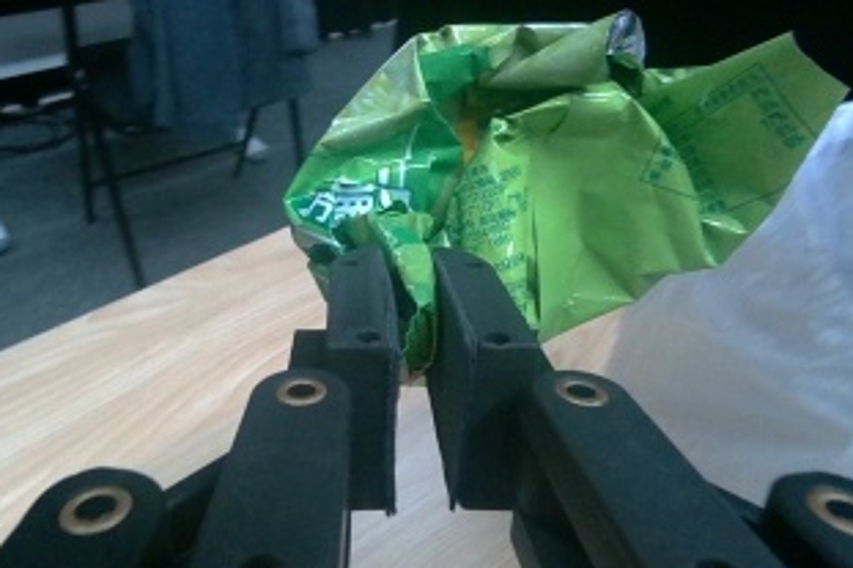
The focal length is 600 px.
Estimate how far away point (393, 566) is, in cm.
32.3
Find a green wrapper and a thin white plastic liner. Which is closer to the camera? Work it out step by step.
Green wrapper: at (596, 168), depth ~ 12.2 cm
Thin white plastic liner: at (772, 355), depth ~ 29.9 cm
Compare the depths: 12.2 < 29.9
Closer: green wrapper
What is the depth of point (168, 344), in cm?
43.7
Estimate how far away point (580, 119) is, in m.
0.12
